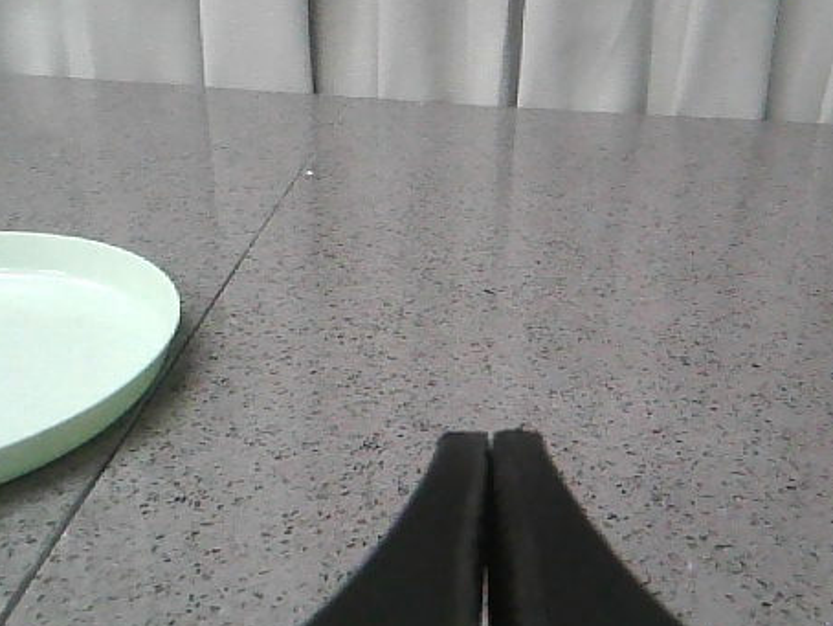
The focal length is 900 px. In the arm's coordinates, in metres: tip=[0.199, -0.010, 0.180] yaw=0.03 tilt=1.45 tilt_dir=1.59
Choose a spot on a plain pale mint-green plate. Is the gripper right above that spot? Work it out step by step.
Plain pale mint-green plate: pixel (39, 335)
Spot straight below the gripper: (491, 493)
Gap right in the image ≈ -0.173 m
Gap up in the image ≈ 0.225 m
Image right, in the arm's axes = (cos(yaw), sin(yaw)) = (cos(0.03), sin(0.03)) = (1.000, 0.030)
Image up, in the arm's axes = (-sin(yaw), cos(yaw)) = (-0.030, 1.000)
Move = gap right × image right + gap up × image up = -0.173 × (1.000, 0.030) + 0.225 × (-0.030, 1.000) = (-0.180, 0.220) m
New position = tip + move = (0.199, -0.010) + (-0.180, 0.220) = (0.019, 0.210) m
Length of the move = √((-0.180)² + 0.220²) = 0.284 m
Lined up (within 0.02 m)? 0.284 ≥ 0.02, so no
